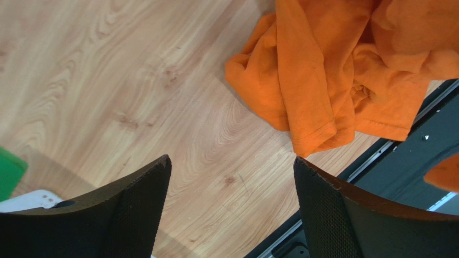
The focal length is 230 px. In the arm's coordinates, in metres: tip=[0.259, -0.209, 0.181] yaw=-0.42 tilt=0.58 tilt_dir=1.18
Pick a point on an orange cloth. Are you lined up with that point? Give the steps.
Orange cloth: at (335, 66)
Spot straight below the gripper: (236, 108)
Gap right in the picture ≈ 0.112 m
Gap up in the picture ≈ 0.056 m
Picture right, in the arm's axes = (cos(yaw), sin(yaw)) = (cos(-0.42), sin(-0.42)) = (0.913, -0.408)
Picture up, in the arm's axes = (-sin(yaw), cos(yaw)) = (0.408, 0.913)
Move = gap right · picture right + gap up · picture up = 0.112 · (0.913, -0.408) + 0.056 · (0.408, 0.913) = (0.125, 0.005) m
Goal = tip + move = (0.259, -0.209) + (0.125, 0.005) = (0.384, -0.204) m
Length of the move = √(0.125² + 0.005²) = 0.125 m
Lined up (within 0.02 m)? 0.125 ≥ 0.02, so no
